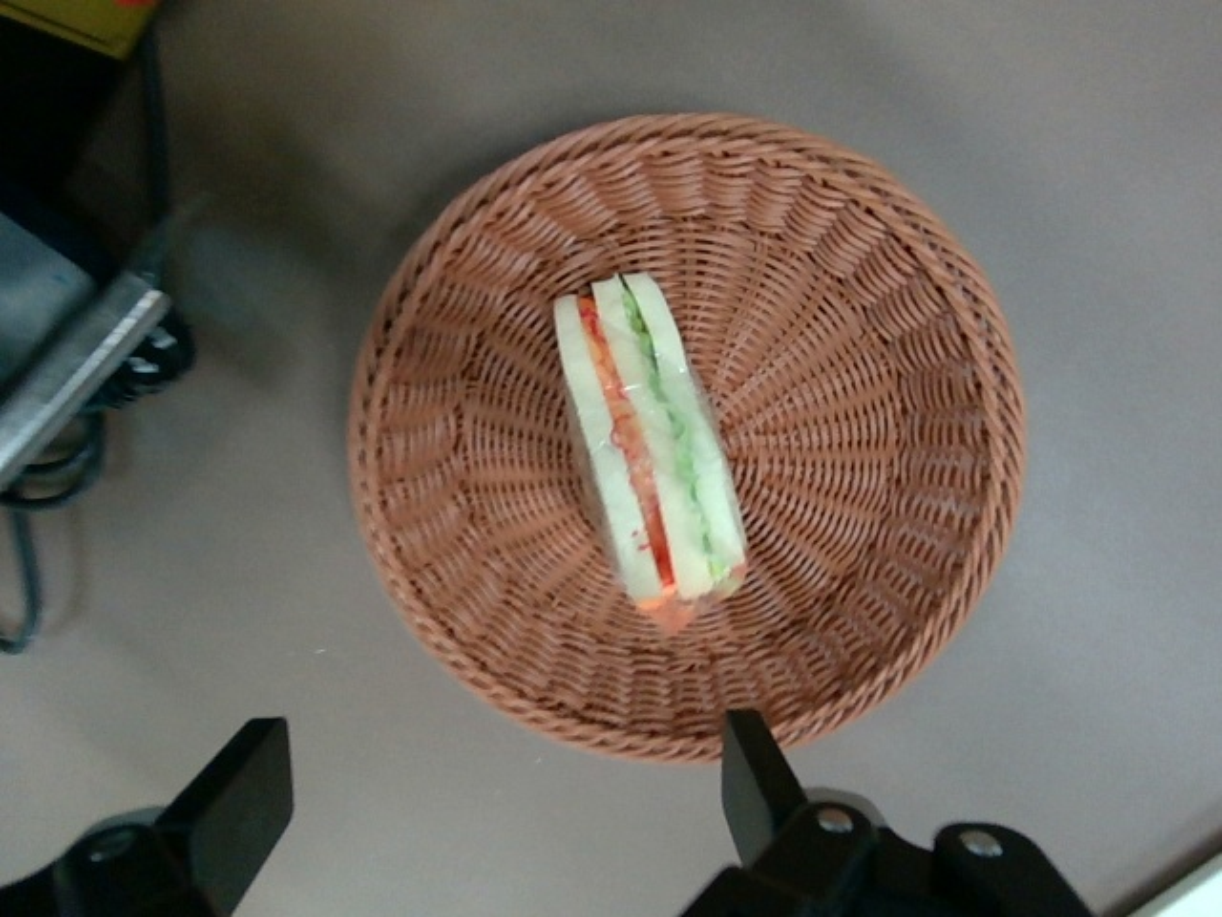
Operator: If the camera pans left, will the basket near 869,612 drift toward the middle of the frame?
Robot: No.
Operator: If I add a logo on one half, which half makes it overlap the part of the basket near 869,612, right or left?
Robot: Right.
